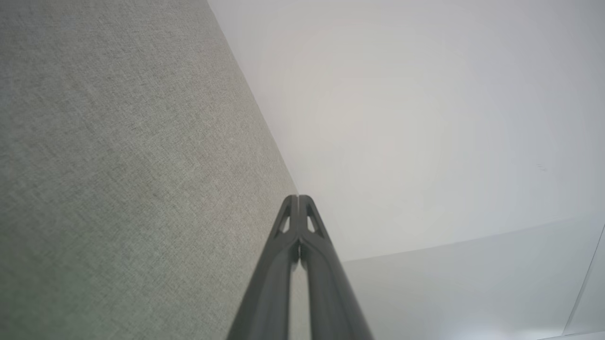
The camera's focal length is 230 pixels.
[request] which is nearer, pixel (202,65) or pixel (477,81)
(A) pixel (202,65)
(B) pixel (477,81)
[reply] (A)
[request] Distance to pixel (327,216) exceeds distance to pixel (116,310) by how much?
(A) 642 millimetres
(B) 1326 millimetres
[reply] (A)
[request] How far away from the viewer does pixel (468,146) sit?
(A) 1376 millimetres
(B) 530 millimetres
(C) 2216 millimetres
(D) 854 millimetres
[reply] (B)
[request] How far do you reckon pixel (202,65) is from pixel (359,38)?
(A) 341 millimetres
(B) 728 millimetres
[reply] (A)
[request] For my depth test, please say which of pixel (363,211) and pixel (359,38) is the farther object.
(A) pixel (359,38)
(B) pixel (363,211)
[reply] (B)
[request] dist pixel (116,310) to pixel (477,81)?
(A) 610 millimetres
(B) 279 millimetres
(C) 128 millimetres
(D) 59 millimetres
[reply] (A)
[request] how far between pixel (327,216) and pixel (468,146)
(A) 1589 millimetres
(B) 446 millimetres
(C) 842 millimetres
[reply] (B)
